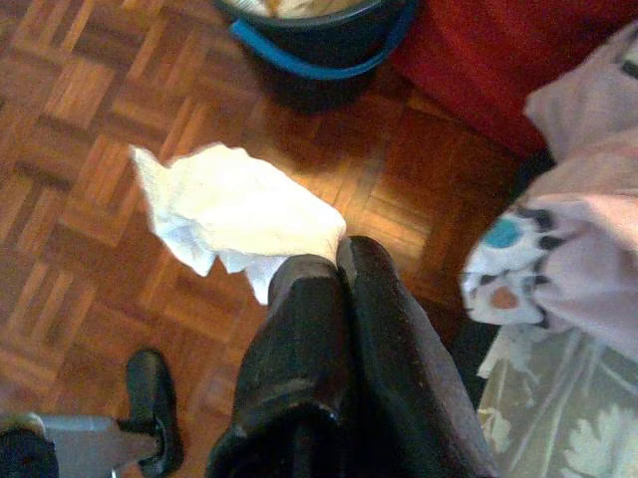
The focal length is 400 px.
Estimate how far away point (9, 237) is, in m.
0.71
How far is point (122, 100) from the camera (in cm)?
73.0
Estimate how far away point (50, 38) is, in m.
0.74
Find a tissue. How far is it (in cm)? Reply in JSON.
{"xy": [234, 213], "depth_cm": 11.5}
